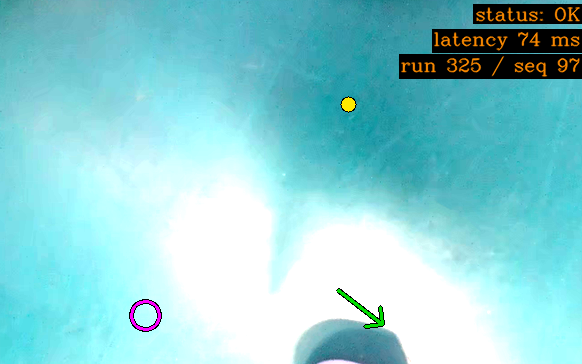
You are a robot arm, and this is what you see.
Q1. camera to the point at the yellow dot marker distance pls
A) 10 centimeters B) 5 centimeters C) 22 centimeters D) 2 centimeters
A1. A)

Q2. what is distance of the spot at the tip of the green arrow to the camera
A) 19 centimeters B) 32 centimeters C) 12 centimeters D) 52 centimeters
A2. C)

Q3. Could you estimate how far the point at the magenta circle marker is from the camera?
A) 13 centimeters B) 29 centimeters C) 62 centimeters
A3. A)

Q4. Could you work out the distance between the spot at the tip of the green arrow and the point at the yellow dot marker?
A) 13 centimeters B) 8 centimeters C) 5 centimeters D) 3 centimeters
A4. B)

